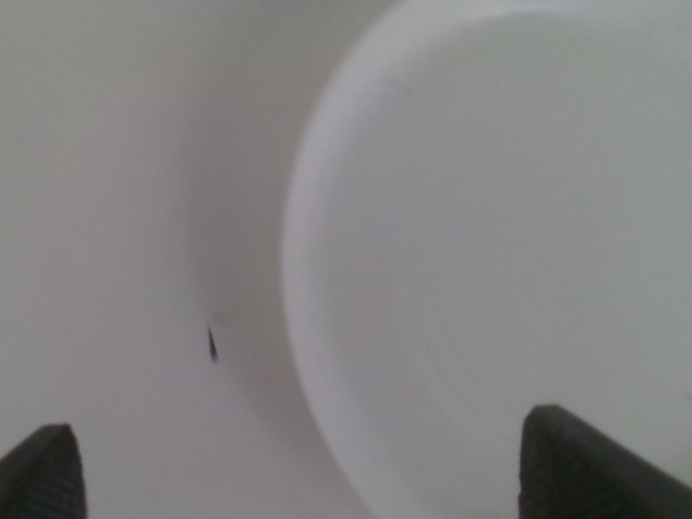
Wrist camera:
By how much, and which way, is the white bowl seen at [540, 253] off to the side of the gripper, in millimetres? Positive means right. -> +78
